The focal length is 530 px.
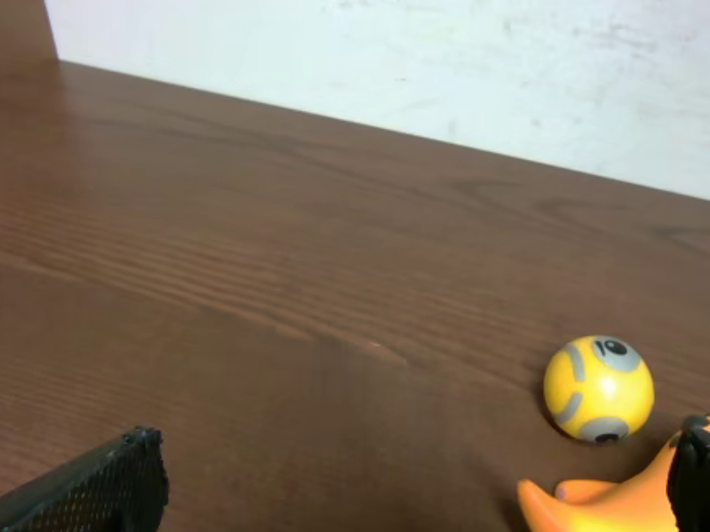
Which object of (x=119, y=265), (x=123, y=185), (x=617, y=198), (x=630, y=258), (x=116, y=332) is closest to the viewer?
(x=116, y=332)

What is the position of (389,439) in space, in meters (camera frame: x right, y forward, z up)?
(0.019, 0.285, -0.094)

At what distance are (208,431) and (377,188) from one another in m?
0.294

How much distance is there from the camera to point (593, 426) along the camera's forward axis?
0.868 feet

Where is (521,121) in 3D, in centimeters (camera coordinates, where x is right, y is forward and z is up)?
(18.7, 57.8, 16.2)

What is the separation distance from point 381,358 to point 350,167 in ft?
0.865

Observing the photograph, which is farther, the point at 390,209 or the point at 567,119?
the point at 567,119

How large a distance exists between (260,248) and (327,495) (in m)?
0.211

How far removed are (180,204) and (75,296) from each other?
0.127 meters

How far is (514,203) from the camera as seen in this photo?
0.512m

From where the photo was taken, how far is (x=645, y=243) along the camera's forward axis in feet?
1.541

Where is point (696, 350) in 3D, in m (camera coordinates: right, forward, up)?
(0.247, 0.359, -0.061)

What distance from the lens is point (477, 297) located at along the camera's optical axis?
0.388 m

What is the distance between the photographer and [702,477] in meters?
0.077

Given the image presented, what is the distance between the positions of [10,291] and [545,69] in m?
0.508

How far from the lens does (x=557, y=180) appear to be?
562mm

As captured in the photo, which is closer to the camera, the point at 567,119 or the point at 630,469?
the point at 630,469

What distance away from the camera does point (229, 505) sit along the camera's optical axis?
252 mm

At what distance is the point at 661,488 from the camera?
0.205m

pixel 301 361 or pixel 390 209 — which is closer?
pixel 301 361

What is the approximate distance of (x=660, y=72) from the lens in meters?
0.508

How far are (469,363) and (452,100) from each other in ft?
1.176

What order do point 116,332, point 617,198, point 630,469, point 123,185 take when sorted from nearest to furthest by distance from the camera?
point 630,469 → point 116,332 → point 123,185 → point 617,198
